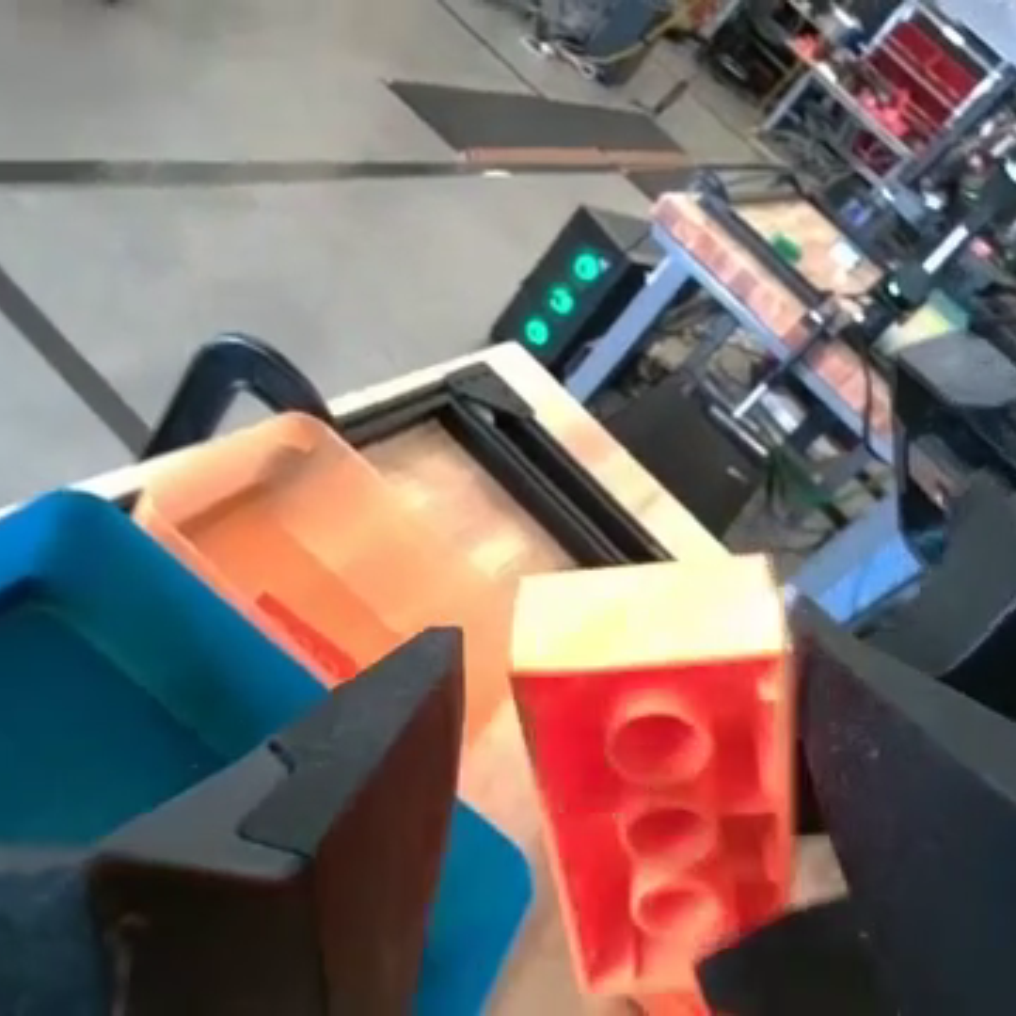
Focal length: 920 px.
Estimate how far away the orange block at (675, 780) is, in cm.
11.6
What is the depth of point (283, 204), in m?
2.739
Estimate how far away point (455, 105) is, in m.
4.052
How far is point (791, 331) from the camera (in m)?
1.672
